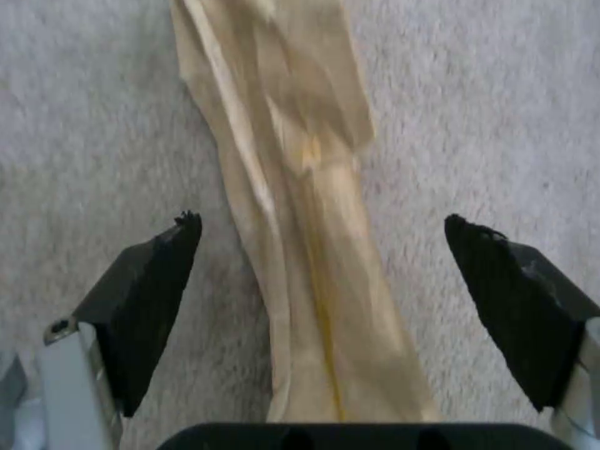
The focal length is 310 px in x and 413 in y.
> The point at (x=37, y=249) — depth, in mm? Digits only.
108
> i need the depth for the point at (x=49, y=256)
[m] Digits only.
0.109
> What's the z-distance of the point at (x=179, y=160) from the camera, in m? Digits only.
0.127
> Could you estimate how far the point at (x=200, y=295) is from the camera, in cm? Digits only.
12.7
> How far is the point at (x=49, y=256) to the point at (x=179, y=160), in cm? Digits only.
5.3
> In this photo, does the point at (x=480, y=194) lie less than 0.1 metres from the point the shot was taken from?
no
